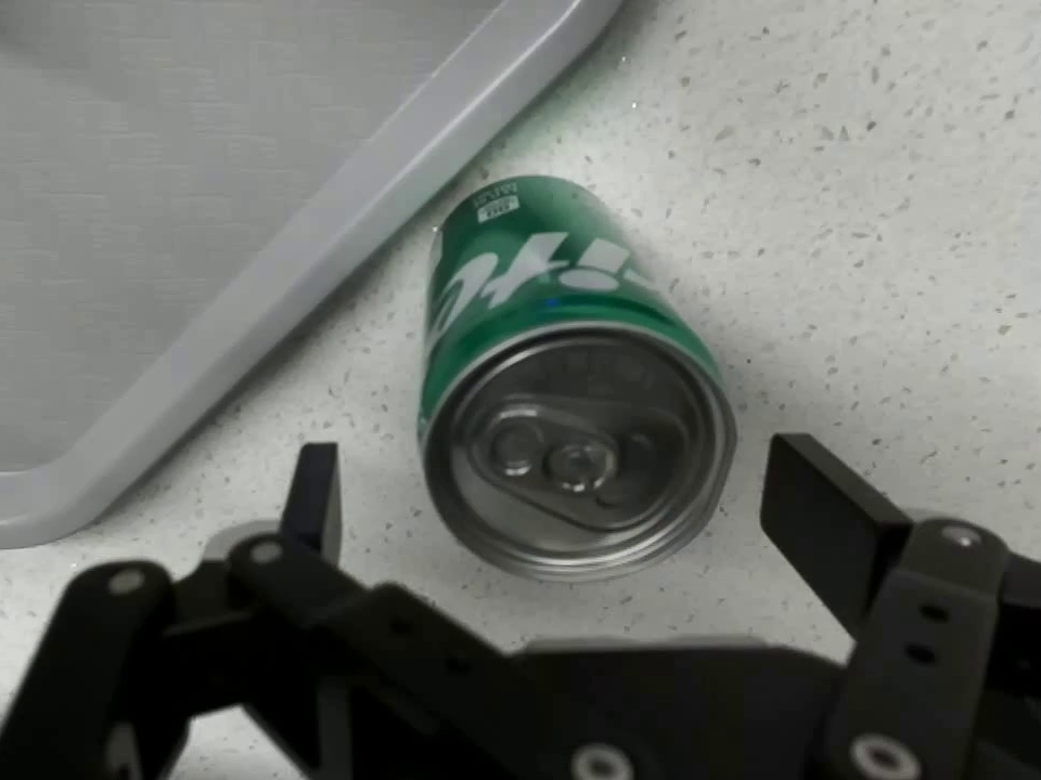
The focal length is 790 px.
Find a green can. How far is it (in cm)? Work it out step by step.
Pixel: (538, 283)
Edge pixels: (426, 368), (724, 391)
Apparent size = √((724 - 426)² + (391 - 368)²) = 299 px
Physical size ≈ 5.2 cm
Depth = focal length × physical size / apparent size = 790 × 5.2 / 299 = 13.7 cm
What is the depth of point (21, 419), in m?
0.255
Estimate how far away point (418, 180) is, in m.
0.204
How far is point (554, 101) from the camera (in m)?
0.211
